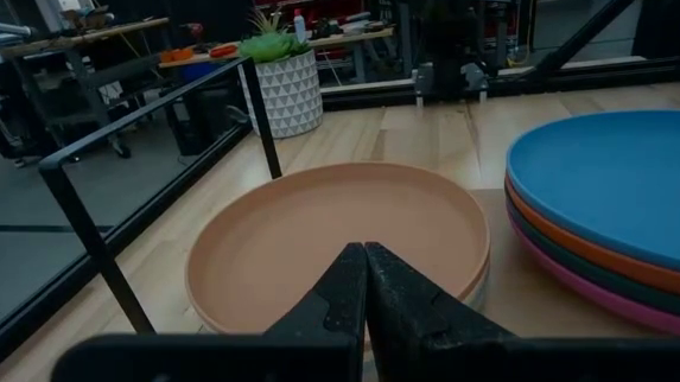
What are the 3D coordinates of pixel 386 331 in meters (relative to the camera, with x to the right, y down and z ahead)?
(0.010, 0.030, 0.081)

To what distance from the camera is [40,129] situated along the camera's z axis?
354.6 cm

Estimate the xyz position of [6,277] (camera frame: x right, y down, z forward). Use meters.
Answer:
(-1.812, 0.468, 2.032)

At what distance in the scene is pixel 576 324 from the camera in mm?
204

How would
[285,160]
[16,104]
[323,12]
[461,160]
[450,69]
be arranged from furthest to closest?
[323,12]
[16,104]
[450,69]
[285,160]
[461,160]

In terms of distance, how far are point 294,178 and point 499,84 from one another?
500 millimetres

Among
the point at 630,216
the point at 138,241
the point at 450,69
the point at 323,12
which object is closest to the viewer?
the point at 630,216

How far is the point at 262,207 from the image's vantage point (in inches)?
12.03

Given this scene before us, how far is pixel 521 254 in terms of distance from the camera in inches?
10.15

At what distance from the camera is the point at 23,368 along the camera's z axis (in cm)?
28.8

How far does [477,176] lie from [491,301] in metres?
0.24

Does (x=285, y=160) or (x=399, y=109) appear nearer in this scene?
(x=285, y=160)

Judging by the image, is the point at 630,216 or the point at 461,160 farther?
the point at 461,160

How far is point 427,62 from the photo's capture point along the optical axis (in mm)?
687

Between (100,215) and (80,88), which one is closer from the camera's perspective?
(100,215)

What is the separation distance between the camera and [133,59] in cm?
369.7

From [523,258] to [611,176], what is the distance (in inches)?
4.13

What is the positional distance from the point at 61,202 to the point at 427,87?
627 mm

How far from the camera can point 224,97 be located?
9.675ft

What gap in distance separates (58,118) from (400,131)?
13.068 ft

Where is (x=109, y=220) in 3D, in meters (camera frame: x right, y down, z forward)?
(-1.488, 0.188, 2.443)

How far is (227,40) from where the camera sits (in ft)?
13.50

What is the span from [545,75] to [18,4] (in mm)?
4874
